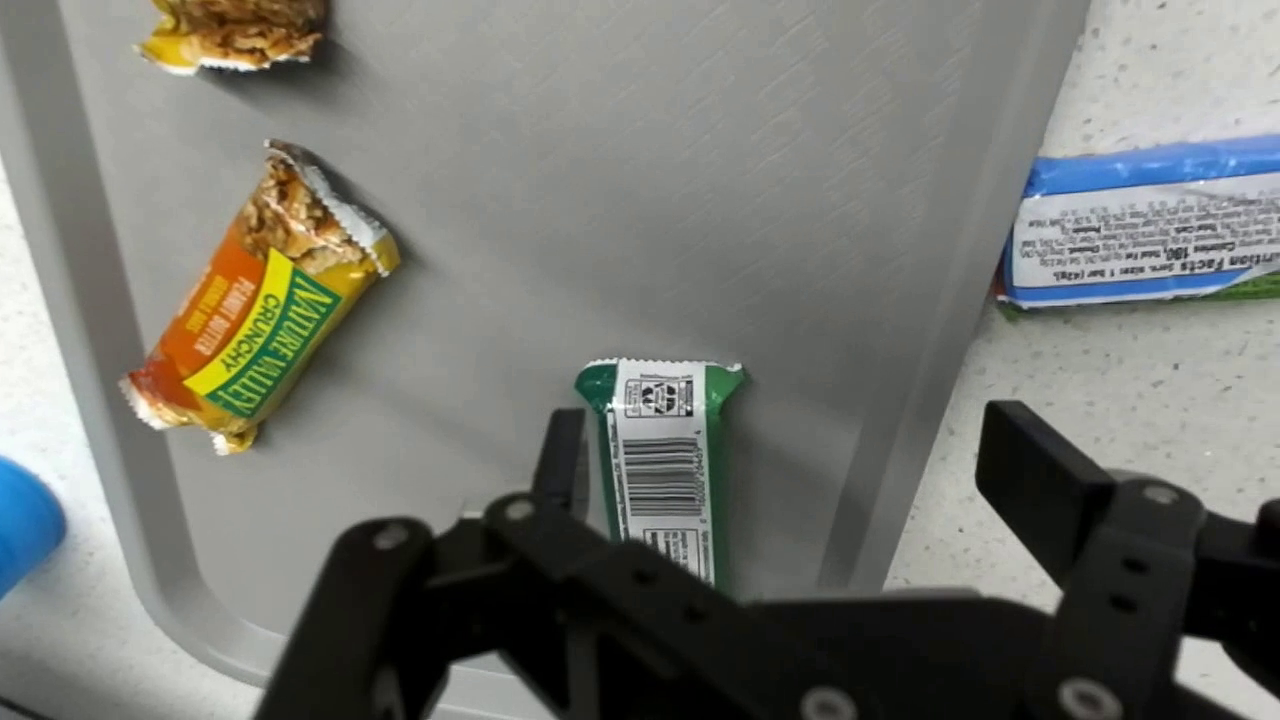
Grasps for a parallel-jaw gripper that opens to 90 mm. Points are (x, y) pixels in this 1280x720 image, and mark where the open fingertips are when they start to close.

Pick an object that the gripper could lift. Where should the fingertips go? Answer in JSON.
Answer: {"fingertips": [[193, 251], [348, 369]]}

